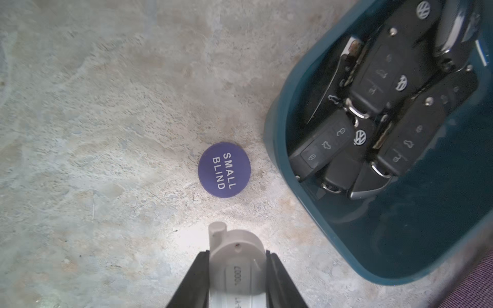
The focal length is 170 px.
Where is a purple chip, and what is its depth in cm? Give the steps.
Position in the image: (224, 169)
Endpoints: (224, 142), (224, 198)
Span in the image = 198 - 142 = 56 px
Real span ≈ 4.6 cm
Depth = focal length · real span / span in the image = 170 · 4.6 / 56 = 14.0 cm
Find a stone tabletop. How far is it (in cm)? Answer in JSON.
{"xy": [79, 106], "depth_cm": 13.2}
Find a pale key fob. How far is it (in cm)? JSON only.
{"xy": [234, 240], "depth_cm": 8.2}
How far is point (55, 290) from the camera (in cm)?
14.9
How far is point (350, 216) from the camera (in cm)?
16.2
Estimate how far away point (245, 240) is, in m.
0.08
